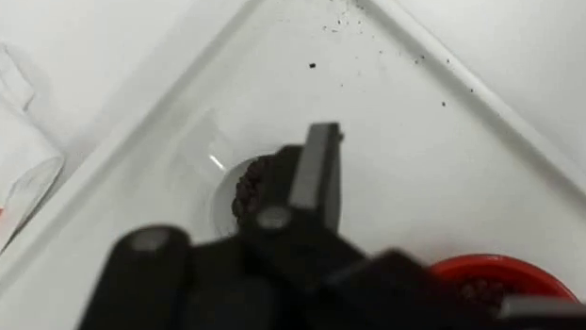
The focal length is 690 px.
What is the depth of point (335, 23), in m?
0.51
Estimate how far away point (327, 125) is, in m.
0.16
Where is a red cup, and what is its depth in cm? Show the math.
Pixel: (477, 266)
Endpoints: (437, 262), (563, 284)
Span in pixels = √((563 − 437)² + (284 − 262)²) = 128 px
Physical span ≈ 8.9 cm
Depth = focal length × physical span / span in pixels = 690 × 8.9 / 128 = 48.0 cm
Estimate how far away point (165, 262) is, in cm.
10.2
